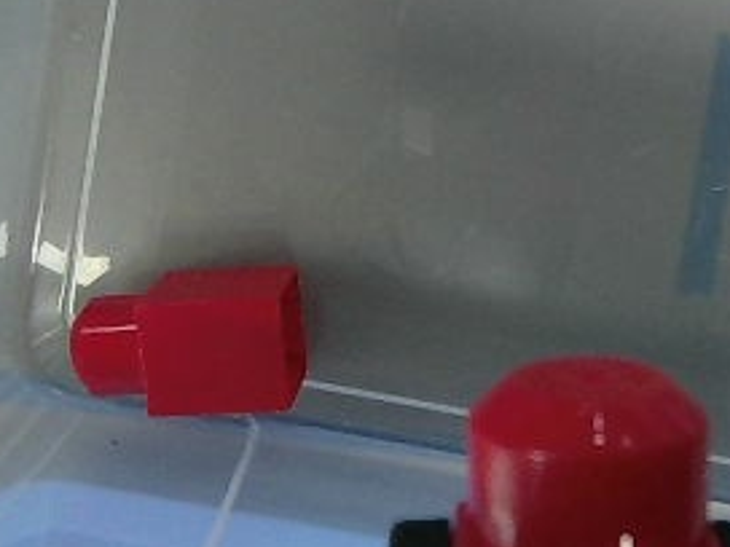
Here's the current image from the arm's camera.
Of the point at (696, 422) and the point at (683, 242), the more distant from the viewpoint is the point at (683, 242).
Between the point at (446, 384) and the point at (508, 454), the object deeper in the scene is the point at (446, 384).
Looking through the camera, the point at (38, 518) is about 14 inches away.
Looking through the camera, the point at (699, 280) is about 13 inches away.
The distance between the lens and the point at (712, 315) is 14 inches.
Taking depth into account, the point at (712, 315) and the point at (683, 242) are 1 inch apart.
